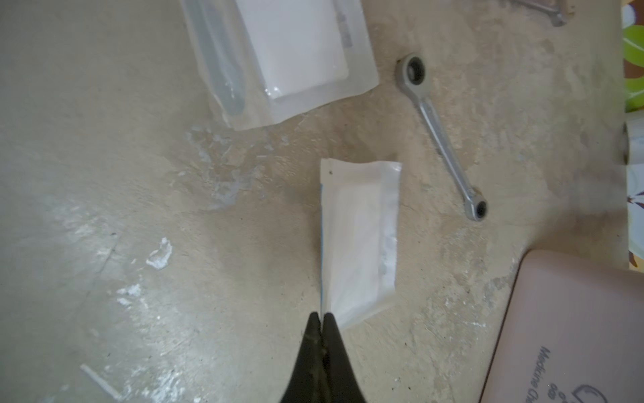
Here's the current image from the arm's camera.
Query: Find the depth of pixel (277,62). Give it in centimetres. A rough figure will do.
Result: 12 cm.
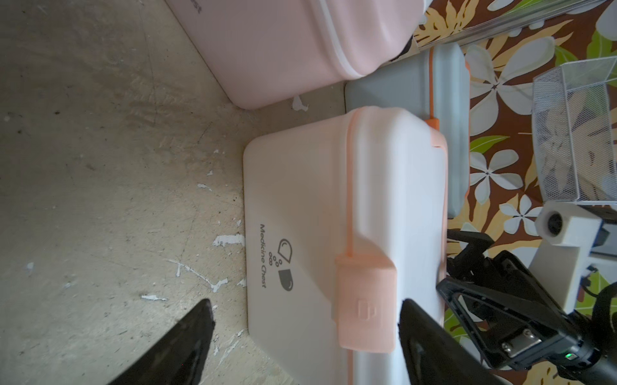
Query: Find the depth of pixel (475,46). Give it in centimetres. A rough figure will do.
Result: 66 cm.
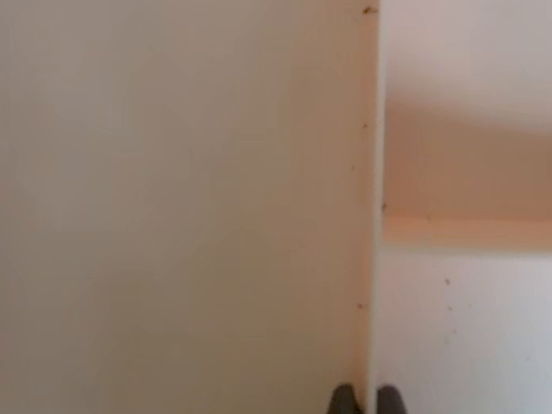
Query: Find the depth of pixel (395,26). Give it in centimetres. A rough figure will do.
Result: 9 cm.
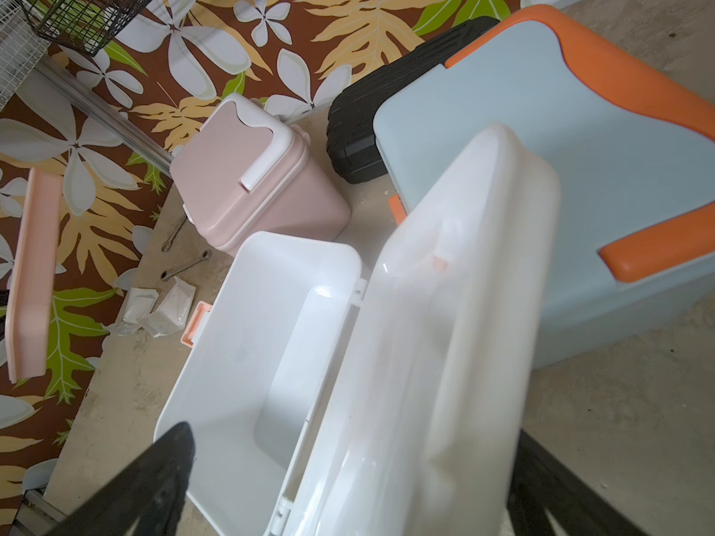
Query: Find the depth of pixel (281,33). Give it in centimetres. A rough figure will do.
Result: 53 cm.
